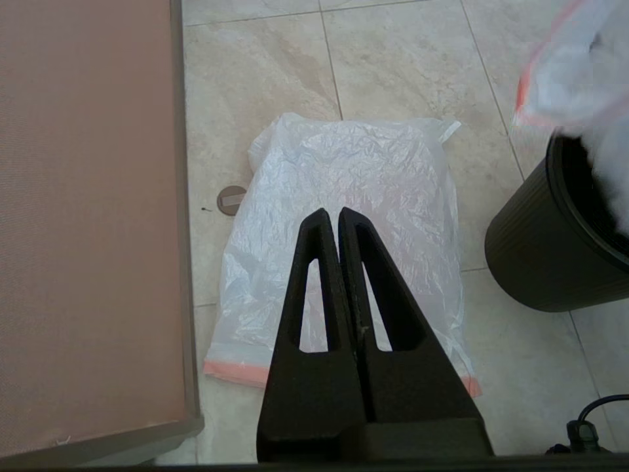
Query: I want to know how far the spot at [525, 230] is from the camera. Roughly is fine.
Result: 566 mm.
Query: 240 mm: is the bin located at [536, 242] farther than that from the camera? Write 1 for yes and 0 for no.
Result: 1
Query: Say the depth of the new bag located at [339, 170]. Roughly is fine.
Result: 671 mm.
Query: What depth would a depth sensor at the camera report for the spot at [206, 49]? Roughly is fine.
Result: 882 mm.
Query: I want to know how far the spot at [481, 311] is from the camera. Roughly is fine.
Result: 697 mm.
